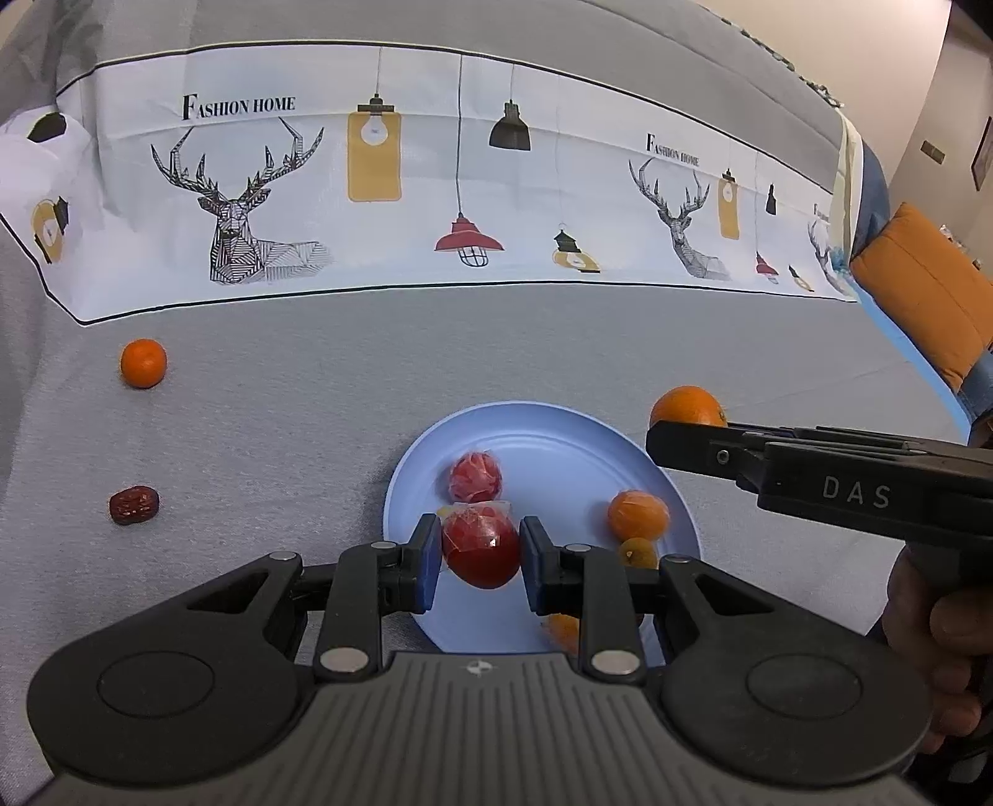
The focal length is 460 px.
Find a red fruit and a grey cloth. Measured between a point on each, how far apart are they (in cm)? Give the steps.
Red fruit: at (473, 480), depth ≈ 26.8 cm
Grey cloth: at (274, 432), depth ≈ 28.2 cm
Difference in the image plane ≈ 13.5 cm
Depth difference = 28.2 - 26.8 = 1.4 cm
Total distance = √(difference in the image plane² + depth difference²) = √(13.5² + 1.4²) = 13.6 cm
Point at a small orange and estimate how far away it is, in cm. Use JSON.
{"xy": [143, 359], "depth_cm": 25.9}
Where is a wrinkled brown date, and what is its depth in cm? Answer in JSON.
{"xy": [132, 504], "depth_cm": 20.1}
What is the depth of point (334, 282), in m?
0.402
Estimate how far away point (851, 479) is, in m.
0.090
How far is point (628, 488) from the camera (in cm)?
31.0
